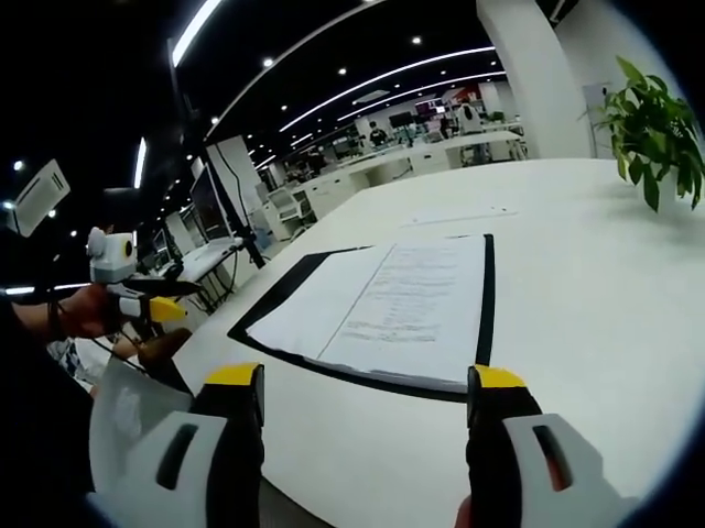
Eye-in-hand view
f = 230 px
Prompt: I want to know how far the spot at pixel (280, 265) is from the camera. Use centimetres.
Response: Roughly 67.2 centimetres.

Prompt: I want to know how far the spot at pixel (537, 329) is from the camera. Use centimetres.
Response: Roughly 19.6 centimetres.

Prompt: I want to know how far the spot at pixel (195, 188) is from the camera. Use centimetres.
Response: Roughly 62.8 centimetres.

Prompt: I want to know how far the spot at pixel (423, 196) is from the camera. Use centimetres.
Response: Roughly 73.7 centimetres.

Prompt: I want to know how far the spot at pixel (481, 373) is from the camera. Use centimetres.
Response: Roughly 7.5 centimetres.

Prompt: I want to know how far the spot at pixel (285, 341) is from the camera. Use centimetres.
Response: Roughly 33.6 centimetres.

